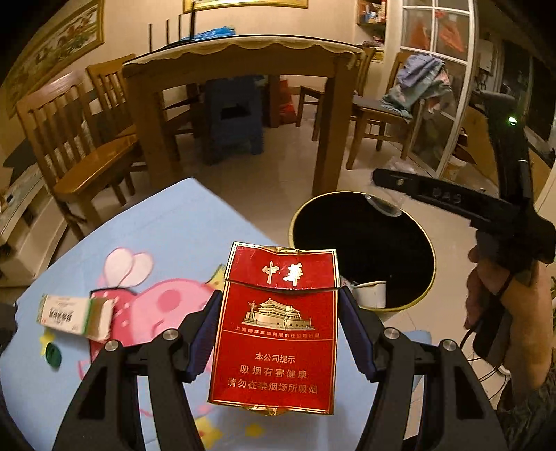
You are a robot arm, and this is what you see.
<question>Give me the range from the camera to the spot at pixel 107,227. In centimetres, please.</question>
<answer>about 27.0 centimeters</answer>
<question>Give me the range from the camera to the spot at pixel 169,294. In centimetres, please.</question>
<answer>about 20.8 centimeters</answer>
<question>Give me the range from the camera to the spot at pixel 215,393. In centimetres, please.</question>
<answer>about 8.3 centimeters</answer>
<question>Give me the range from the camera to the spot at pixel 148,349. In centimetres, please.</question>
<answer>about 6.2 centimeters</answer>
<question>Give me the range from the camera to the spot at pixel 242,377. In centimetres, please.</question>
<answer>about 8.7 centimeters</answer>
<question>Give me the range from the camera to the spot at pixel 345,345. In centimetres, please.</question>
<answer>about 17.4 centimeters</answer>
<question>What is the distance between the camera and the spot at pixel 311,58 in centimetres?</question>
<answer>about 53.7 centimeters</answer>
